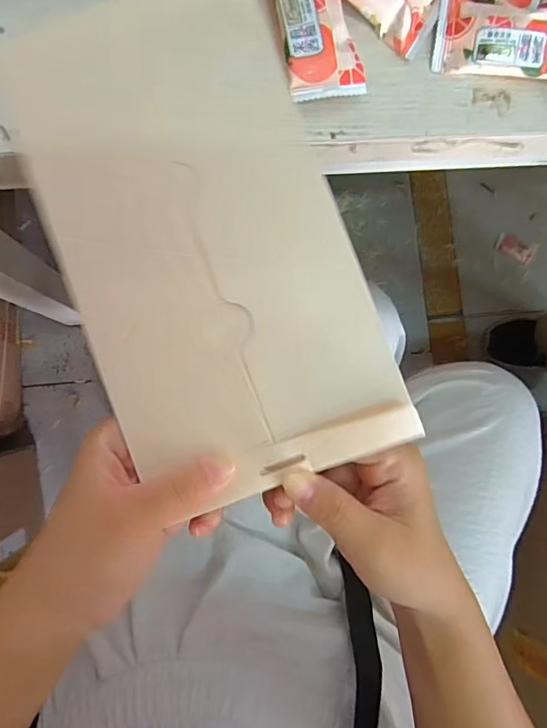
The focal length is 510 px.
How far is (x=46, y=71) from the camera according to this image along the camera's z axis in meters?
0.231

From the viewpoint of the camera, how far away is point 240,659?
0.350m

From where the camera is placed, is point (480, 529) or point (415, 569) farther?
point (480, 529)

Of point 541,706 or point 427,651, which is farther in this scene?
point 541,706

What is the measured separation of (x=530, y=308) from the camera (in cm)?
102.4

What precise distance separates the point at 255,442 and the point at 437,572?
0.105 metres

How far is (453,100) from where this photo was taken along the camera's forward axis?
0.268 meters

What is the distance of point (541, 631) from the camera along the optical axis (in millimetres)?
607

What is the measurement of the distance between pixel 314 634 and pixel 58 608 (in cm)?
22.2

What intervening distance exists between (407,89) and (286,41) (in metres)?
0.069

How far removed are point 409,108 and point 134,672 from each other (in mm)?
389

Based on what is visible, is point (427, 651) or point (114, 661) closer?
point (427, 651)

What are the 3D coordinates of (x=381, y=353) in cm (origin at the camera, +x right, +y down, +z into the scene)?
(4.8, -0.5, 22.8)

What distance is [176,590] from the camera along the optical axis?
1.234 ft

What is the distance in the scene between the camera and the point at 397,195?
3.375 ft

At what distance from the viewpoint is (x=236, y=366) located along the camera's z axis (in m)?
0.228

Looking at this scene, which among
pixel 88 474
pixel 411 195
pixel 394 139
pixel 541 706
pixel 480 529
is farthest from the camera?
pixel 411 195

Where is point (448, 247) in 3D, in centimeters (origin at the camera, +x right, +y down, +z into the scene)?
(35.5, -23.8, 103.5)

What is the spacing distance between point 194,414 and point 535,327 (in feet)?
3.030

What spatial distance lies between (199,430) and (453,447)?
11.66 inches

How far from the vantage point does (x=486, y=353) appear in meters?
1.018

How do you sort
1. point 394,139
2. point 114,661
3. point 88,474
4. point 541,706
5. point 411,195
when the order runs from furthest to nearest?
point 411,195 > point 541,706 > point 114,661 > point 394,139 > point 88,474

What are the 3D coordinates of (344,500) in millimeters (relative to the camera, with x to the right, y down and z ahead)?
(31, 61, 231)
